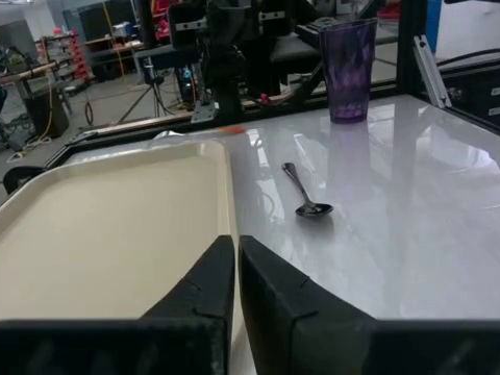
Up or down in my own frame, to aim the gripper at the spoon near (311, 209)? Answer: down
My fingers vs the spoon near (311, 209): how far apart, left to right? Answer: right by 0.111 metres
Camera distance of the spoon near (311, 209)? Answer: 0.387 metres
